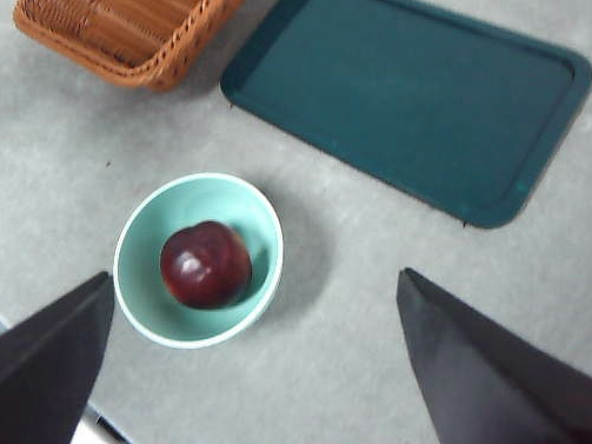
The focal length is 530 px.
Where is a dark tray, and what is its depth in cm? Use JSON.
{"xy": [453, 107], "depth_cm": 41.5}
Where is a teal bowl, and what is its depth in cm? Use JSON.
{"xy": [197, 197], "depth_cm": 39.9}
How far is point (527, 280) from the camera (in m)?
0.352
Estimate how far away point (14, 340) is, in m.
0.089
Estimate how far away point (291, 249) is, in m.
0.402
